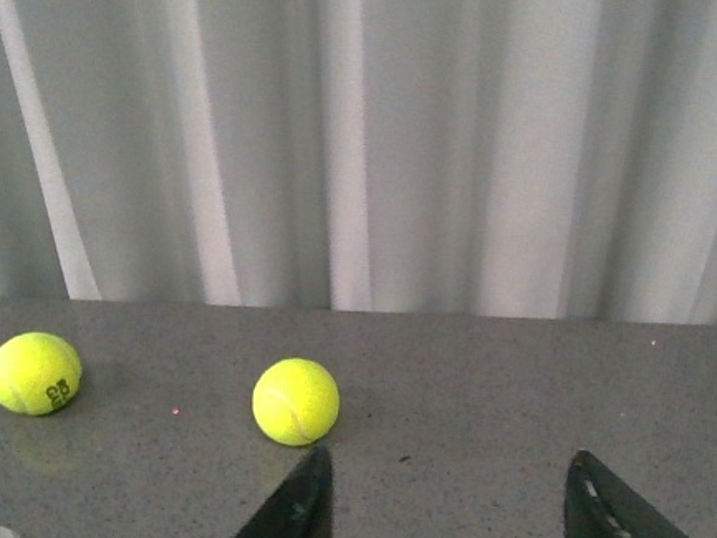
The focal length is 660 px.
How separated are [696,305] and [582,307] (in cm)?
11.7

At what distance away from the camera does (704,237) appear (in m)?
0.640

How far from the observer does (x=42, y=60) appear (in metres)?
0.611

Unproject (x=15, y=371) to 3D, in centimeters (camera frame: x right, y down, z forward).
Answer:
(-27.4, 8.3, 53.0)

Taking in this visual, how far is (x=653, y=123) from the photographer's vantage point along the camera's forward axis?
0.633 metres

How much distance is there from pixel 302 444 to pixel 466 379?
17.5 cm

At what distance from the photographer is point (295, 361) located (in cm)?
51.4

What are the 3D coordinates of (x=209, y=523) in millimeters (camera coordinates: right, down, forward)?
(-103, 177, 448)

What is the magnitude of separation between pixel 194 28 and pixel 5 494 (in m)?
0.404

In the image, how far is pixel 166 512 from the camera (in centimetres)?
45.8

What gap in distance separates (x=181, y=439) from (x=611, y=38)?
502mm

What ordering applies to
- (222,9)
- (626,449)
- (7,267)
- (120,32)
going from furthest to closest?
(7,267) → (120,32) → (222,9) → (626,449)

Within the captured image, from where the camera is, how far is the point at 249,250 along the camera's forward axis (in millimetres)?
698

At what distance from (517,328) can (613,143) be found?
0.680ft

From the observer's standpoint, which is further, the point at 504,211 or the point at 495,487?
the point at 504,211

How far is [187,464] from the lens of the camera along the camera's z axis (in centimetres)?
50.2

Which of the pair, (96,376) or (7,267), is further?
(7,267)

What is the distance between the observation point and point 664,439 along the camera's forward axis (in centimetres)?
52.1

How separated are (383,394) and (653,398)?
242 millimetres

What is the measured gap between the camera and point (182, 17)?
590 millimetres

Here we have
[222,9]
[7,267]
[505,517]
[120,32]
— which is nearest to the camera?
[505,517]

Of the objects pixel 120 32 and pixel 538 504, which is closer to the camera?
pixel 538 504

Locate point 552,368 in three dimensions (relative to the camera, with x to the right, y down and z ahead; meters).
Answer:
(0.185, 0.095, 0.618)
